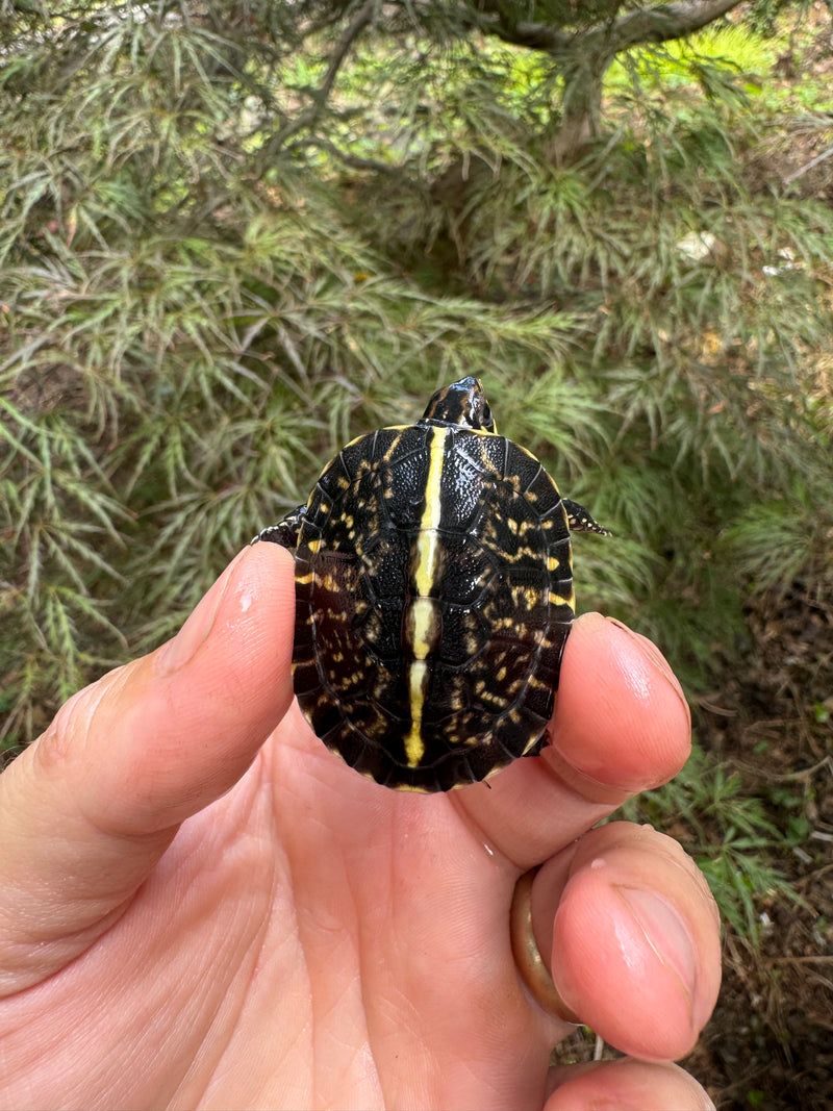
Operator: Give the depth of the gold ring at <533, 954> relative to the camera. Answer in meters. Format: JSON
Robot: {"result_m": 0.096}
